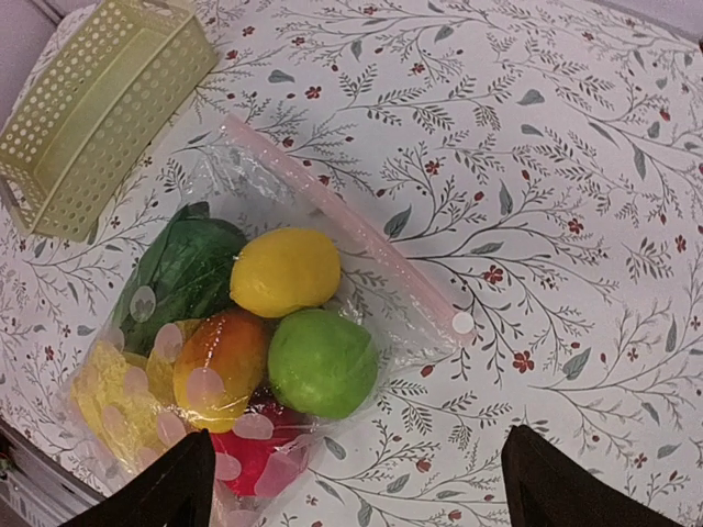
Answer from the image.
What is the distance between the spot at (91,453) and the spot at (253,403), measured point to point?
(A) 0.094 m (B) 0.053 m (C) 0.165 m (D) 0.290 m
(C)

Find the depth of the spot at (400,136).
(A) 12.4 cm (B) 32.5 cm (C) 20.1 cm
(B)

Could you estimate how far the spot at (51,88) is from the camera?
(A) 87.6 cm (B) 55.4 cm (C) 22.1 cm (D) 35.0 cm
(D)

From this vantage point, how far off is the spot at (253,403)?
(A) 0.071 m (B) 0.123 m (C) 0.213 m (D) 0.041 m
(C)

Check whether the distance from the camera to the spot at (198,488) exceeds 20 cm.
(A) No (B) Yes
(A)

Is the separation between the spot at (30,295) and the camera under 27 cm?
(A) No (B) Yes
(A)

